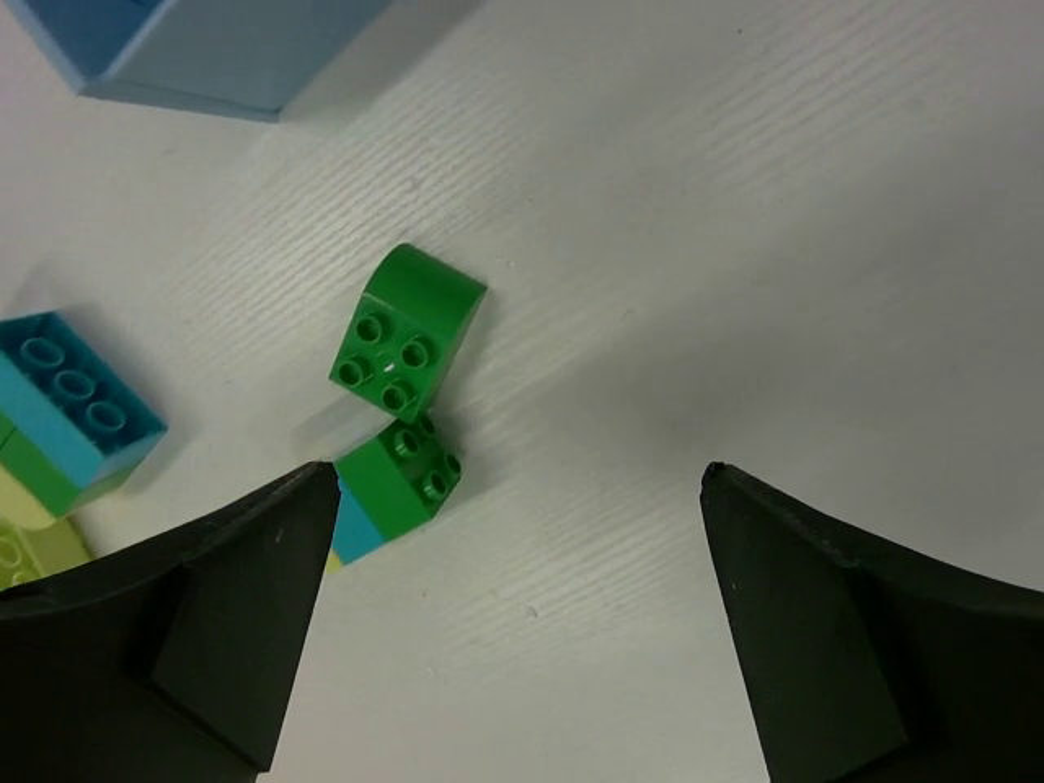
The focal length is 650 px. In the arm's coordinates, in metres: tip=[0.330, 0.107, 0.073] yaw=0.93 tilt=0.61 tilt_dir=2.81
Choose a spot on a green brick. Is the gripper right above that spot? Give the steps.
Green brick: pixel (26, 464)
Going straight down, the gripper lands at: (562, 398)
Error right in the picture ≈ -0.189 m
Error up in the picture ≈ -0.025 m
Picture right, in the arm's axes = (cos(yaw), sin(yaw)) = (cos(0.93), sin(0.93)) = (0.598, 0.802)
Picture up, in the arm's axes = (-sin(yaw), cos(yaw)) = (-0.802, 0.598)
Move = error right * picture right + error up * picture up = -0.189 * (0.598, 0.802) + (-0.025) * (-0.802, 0.598) = (-0.093, -0.167) m
Target = tip + move = (0.330, 0.107) + (-0.093, -0.167) = (0.237, -0.060) m
Length of the move = sqrt((-0.093)^2 + (-0.167)^2) = 0.191 m
Lined up (within 0.02 m)? 0.191 >= 0.02, so no
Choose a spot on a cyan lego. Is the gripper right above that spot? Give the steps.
Cyan lego: pixel (62, 398)
Going straight down, the gripper lands at: (562, 398)
Error right in the picture ≈ -0.173 m
Error up in the picture ≈ -0.002 m
Picture right, in the arm's axes = (cos(yaw), sin(yaw)) = (cos(0.93), sin(0.93)) = (0.598, 0.802)
Picture up, in the arm's axes = (-sin(yaw), cos(yaw)) = (-0.802, 0.598)
Move = error right * picture right + error up * picture up = -0.173 * (0.598, 0.802) + (-0.002) * (-0.802, 0.598) = (-0.102, -0.140) m
Target = tip + move = (0.330, 0.107) + (-0.102, -0.140) = (0.228, -0.033) m
Length of the move = sqrt((-0.102)^2 + (-0.140)^2) = 0.173 m
Lined up (within 0.02 m)? 0.173 >= 0.02, so no
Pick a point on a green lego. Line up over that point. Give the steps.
Green lego: pixel (418, 305)
Going straight down, the gripper lands at: (562, 398)
Error right in the picture ≈ -0.042 m
Error up in the picture ≈ 0.033 m
Picture right, in the arm's axes = (cos(yaw), sin(yaw)) = (cos(0.93), sin(0.93)) = (0.598, 0.802)
Picture up, in the arm's axes = (-sin(yaw), cos(yaw)) = (-0.802, 0.598)
Move = error right * picture right + error up * picture up = -0.042 * (0.598, 0.802) + 0.033 * (-0.802, 0.598) = (-0.052, -0.014) m
Target = tip + move = (0.330, 0.107) + (-0.052, -0.014) = (0.278, 0.093) m
Length of the move = sqrt((-0.052)^2 + (-0.014)^2) = 0.054 m
Already lined up (within 0.02 m)? 0.054 >= 0.02, so no
